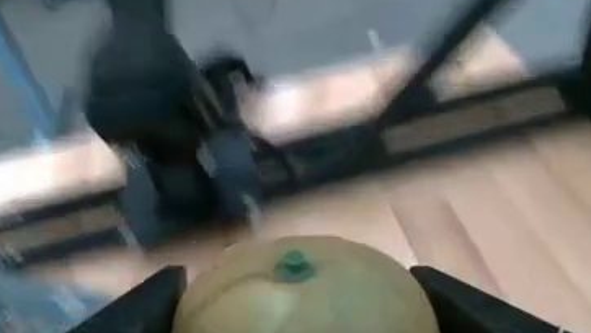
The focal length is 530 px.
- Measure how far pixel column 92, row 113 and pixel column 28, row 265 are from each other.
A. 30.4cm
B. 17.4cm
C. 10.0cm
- B.
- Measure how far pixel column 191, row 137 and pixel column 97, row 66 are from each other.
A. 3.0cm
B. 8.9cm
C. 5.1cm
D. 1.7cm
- B.
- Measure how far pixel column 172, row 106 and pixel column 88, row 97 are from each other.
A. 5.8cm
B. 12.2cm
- A.
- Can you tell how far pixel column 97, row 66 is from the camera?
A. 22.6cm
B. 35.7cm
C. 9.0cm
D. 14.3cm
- B.
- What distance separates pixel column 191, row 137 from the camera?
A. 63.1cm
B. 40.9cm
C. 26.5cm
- B.
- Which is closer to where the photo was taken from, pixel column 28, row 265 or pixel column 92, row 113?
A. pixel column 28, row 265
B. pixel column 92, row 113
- B.
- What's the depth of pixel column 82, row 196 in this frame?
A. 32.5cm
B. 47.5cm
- B.
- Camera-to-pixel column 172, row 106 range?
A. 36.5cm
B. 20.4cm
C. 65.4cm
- A.
